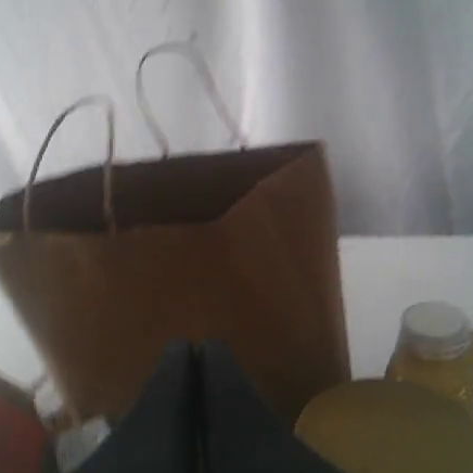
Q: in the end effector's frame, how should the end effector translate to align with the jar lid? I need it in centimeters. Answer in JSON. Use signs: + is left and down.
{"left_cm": -10.9, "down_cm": 12.2}
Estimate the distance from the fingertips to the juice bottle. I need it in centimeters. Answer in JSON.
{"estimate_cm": 27.3}
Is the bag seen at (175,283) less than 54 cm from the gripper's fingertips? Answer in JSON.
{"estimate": true}
